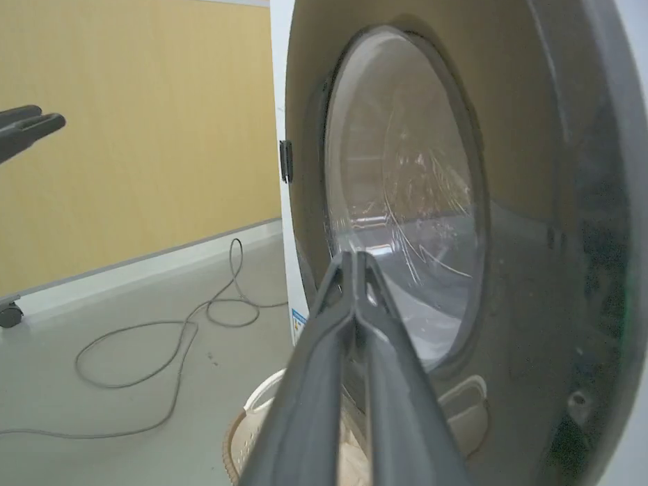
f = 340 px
[request] How far into the scene is pixel column 110, row 120, counting from the camera? Tell me briefly.
[reply] It's 88.7 centimeters away.
[request] Depth reading at pixel column 75, row 65? Tell me briefly.
[reply] About 80.1 centimeters from the camera.
[request] Report the depth value at pixel column 65, row 278. Tell me briefly.
[reply] Approximately 96.9 centimeters.
